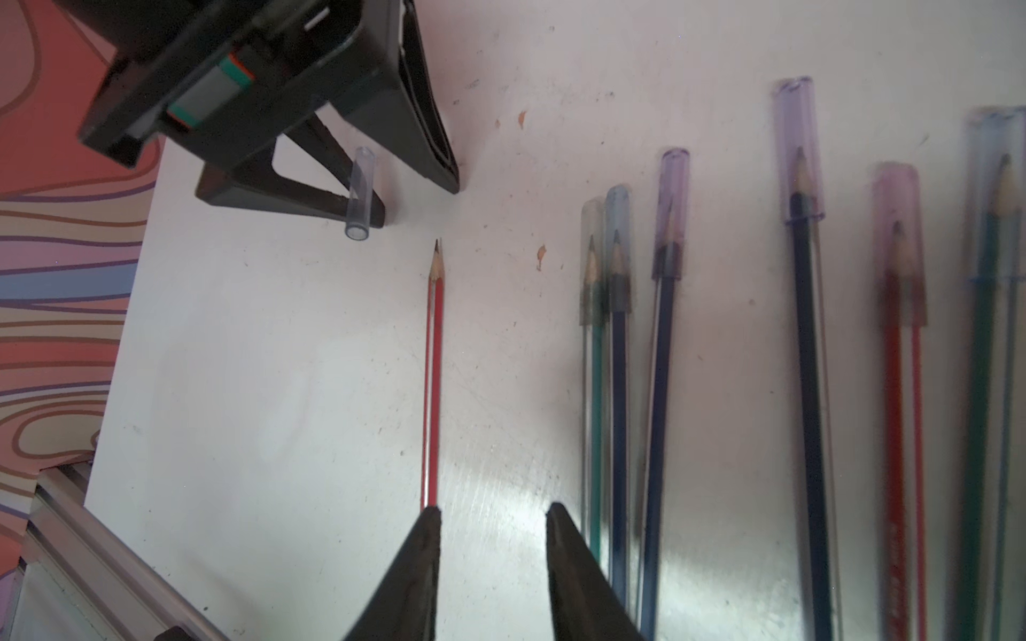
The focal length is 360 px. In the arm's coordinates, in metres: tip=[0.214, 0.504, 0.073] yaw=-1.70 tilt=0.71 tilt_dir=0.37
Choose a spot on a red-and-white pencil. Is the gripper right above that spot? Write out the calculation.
Red-and-white pencil: pixel (436, 279)
Spot straight below the gripper: (552, 471)
Error right in the picture ≈ -0.055 m
Error up in the picture ≈ 0.081 m
Picture right, in the arm's axes = (cos(yaw), sin(yaw)) = (cos(-1.70), sin(-1.70)) = (-0.129, -0.992)
Picture up, in the arm's axes = (-sin(yaw), cos(yaw)) = (0.992, -0.129)
Move = error right × picture right + error up × picture up = -0.055 × (-0.129, -0.992) + 0.081 × (0.992, -0.129) = (0.087, 0.044) m
Goal = tip + move = (0.214, 0.504) + (0.087, 0.044) = (0.301, 0.548) m
Distance to move = √(0.087² + 0.044²) = 0.097 m
Lined up (within 0.02 m)? 0.097 ≥ 0.02, so no
